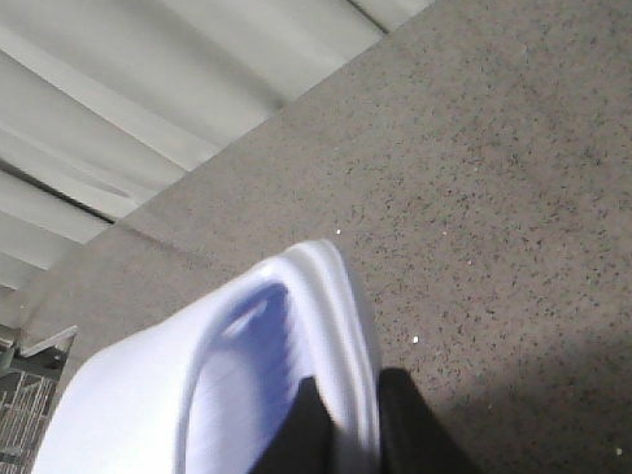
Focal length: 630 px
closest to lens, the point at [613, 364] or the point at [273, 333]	point at [273, 333]
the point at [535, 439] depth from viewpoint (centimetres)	31.9
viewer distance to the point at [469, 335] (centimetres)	38.3
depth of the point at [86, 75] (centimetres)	74.6
